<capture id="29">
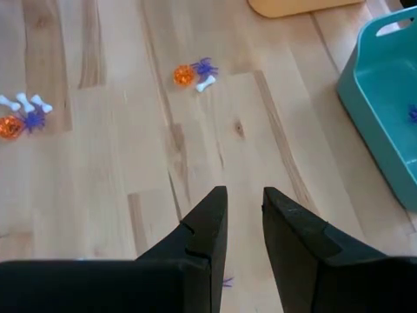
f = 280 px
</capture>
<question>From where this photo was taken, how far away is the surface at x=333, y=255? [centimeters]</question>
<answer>5.8 cm</answer>
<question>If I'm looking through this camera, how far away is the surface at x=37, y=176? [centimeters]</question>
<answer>28.2 cm</answer>
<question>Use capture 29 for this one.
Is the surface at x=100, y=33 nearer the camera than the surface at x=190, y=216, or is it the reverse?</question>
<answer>the surface at x=190, y=216</answer>
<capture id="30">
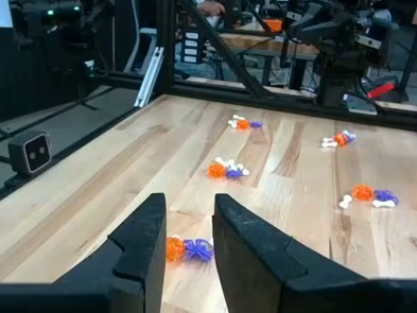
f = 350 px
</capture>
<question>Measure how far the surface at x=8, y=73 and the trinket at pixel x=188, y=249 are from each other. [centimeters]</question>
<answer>290.8 cm</answer>
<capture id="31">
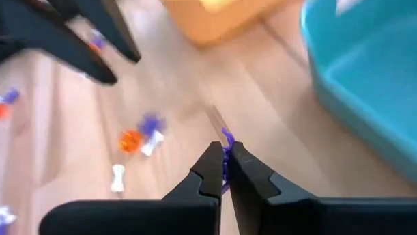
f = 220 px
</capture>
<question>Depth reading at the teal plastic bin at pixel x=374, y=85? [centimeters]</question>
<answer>17.7 cm</answer>
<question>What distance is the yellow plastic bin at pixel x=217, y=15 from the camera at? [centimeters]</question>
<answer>21.6 cm</answer>
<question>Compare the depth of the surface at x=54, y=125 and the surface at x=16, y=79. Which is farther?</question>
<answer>the surface at x=16, y=79</answer>
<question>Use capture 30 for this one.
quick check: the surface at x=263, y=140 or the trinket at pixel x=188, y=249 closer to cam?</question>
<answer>the trinket at pixel x=188, y=249</answer>
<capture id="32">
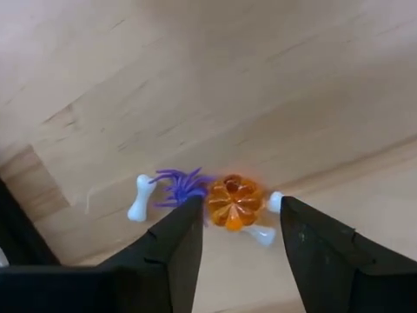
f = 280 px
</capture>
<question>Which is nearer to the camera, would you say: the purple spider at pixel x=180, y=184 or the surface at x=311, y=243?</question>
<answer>the surface at x=311, y=243</answer>
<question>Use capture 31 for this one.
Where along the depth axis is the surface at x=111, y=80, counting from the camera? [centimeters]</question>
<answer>9.3 cm</answer>
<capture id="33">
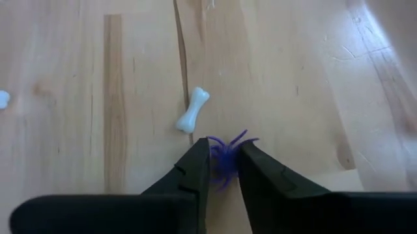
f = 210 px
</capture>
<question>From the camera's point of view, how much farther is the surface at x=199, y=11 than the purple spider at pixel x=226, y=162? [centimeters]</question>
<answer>2.0 cm</answer>
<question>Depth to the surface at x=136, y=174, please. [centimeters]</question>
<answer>9.5 cm</answer>
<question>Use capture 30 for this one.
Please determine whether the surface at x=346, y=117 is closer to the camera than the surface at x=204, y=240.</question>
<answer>no</answer>
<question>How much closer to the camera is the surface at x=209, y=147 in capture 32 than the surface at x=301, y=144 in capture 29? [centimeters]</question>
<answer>17.5 cm</answer>
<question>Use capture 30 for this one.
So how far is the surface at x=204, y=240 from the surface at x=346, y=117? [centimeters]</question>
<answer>48.4 cm</answer>
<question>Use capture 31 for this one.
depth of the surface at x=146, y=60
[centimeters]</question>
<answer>28.1 cm</answer>
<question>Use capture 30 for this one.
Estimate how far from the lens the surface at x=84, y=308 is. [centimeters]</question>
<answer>3.3 cm</answer>
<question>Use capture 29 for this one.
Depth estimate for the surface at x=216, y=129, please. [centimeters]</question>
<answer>30.5 cm</answer>
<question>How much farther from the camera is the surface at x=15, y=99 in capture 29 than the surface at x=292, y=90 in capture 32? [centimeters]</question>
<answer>19.7 cm</answer>
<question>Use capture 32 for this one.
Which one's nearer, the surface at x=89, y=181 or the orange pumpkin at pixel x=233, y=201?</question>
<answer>the orange pumpkin at pixel x=233, y=201</answer>
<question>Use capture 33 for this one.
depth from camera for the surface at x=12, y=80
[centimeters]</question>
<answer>10.0 cm</answer>
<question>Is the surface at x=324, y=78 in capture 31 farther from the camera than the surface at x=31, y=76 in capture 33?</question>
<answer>yes</answer>
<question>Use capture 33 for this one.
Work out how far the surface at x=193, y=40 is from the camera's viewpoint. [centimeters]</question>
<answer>11.5 cm</answer>
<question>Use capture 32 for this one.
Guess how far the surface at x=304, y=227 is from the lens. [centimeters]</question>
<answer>8.1 cm</answer>
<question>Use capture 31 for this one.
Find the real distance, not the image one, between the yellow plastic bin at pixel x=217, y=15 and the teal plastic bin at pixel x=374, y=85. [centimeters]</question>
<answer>15.0 cm</answer>
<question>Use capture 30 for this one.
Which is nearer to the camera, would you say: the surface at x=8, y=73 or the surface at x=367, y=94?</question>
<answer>the surface at x=367, y=94</answer>
